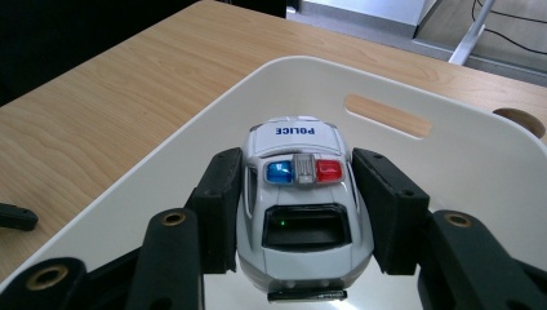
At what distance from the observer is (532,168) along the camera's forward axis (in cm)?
16.3

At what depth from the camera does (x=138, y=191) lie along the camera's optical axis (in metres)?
0.17

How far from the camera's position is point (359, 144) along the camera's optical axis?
10.10 inches

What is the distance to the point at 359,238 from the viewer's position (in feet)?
0.26

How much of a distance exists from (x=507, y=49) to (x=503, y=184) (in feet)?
5.59

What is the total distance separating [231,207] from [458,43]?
5.976ft

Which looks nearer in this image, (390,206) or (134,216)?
(390,206)

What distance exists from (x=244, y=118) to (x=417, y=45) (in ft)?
5.24

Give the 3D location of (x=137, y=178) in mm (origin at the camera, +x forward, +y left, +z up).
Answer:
(170, 82, -15)

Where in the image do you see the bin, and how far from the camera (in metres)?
[453,155], 0.210 metres

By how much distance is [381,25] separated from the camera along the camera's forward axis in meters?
1.58

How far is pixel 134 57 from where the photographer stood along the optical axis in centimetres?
42.7

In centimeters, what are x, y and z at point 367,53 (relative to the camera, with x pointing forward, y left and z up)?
(40.2, -13.5, 14.5)

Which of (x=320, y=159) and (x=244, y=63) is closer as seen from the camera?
(x=320, y=159)

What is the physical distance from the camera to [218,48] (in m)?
0.43

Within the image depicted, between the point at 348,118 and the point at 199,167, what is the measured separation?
13.4 centimetres

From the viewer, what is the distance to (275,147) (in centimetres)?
9.1

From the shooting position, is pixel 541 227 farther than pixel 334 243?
Yes
